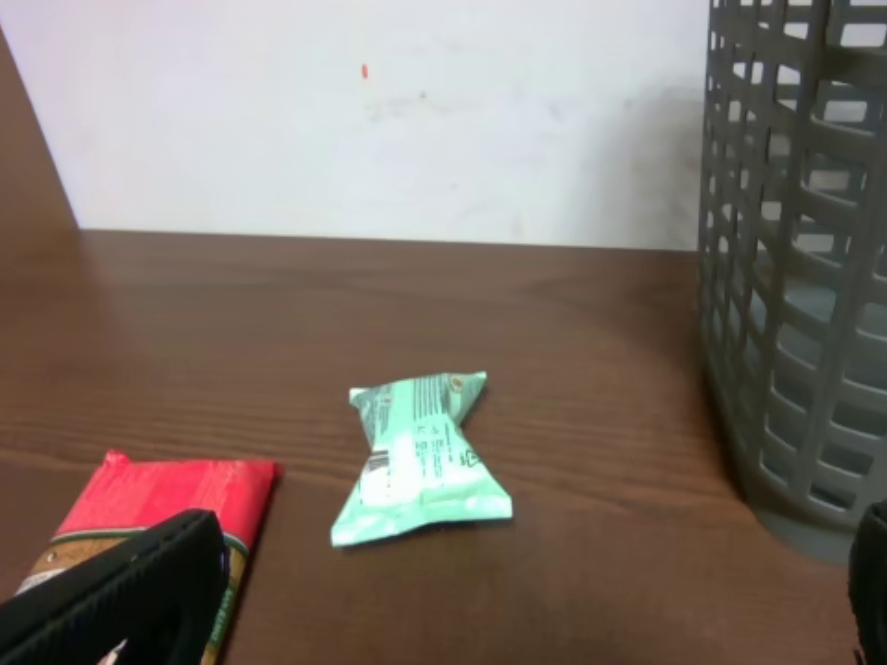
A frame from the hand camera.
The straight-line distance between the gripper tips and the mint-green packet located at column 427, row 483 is 21.0 cm.
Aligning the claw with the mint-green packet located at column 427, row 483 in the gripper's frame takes 3.9 cm to the left and 12.5 cm down.
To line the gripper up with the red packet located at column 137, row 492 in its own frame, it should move 18.5 cm to the left and 13.1 cm down.
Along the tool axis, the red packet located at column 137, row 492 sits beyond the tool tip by 16.2 cm.
